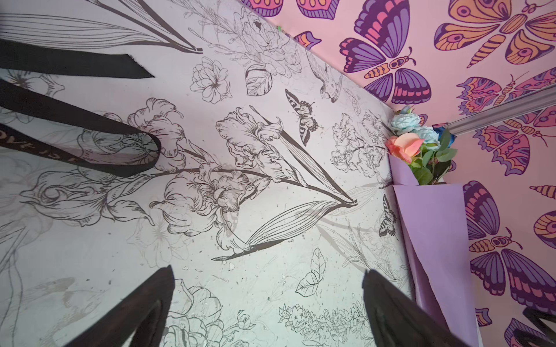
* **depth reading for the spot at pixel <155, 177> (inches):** 7.8
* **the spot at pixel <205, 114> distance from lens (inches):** 9.6
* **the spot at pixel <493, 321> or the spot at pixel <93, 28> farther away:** spot at pixel <493, 321>
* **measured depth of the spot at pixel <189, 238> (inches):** 7.9
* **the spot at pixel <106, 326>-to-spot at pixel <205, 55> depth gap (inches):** 8.0
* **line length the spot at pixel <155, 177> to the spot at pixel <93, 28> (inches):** 6.3
